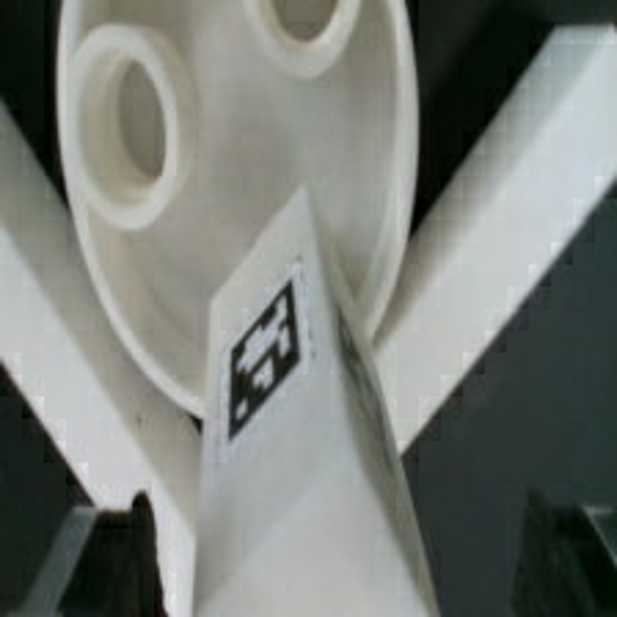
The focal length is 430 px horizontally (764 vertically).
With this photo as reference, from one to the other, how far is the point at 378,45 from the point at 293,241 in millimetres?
48

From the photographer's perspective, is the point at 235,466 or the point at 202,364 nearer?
the point at 235,466

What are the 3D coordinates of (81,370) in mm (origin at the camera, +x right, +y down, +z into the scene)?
(-74, 12, 140)

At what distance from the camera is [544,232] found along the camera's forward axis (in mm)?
131

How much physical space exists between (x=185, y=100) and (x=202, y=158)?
0.047ft

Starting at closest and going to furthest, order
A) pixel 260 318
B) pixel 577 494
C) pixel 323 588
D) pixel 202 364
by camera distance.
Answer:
pixel 323 588 → pixel 260 318 → pixel 202 364 → pixel 577 494

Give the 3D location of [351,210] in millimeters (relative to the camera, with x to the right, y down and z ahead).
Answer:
(13, -18, 148)

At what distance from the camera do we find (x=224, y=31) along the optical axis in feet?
0.455

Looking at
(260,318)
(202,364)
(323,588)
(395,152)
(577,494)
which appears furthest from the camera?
(577,494)

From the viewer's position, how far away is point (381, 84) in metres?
0.139

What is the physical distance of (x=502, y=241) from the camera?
0.132 meters

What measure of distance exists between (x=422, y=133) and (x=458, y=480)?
82 millimetres

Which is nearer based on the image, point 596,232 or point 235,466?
point 235,466

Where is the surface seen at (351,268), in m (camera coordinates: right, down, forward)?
(0.013, -0.007, 0.151)

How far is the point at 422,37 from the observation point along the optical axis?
0.149 m

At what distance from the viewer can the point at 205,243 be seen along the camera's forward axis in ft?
0.498

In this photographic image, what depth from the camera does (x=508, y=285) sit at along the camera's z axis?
13.4cm

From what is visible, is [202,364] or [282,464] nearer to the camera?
[282,464]

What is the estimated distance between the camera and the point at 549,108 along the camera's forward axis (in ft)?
0.422

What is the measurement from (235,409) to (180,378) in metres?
0.055

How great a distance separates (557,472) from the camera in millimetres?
179

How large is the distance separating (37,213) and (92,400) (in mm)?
41
